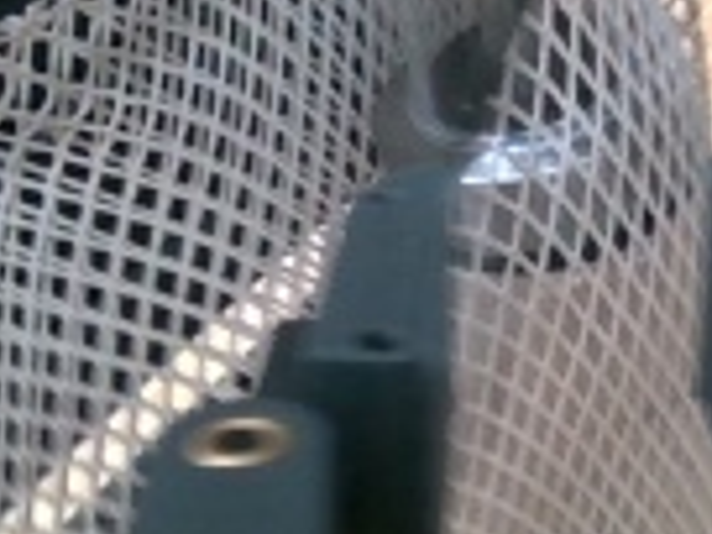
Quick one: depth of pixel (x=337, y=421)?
I'd say 81 millimetres.

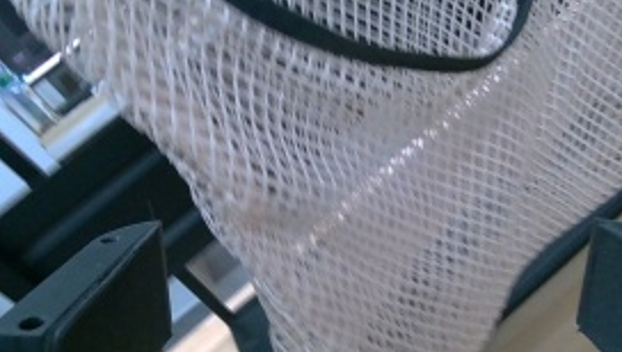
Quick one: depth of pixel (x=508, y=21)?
I'd say 215 millimetres.

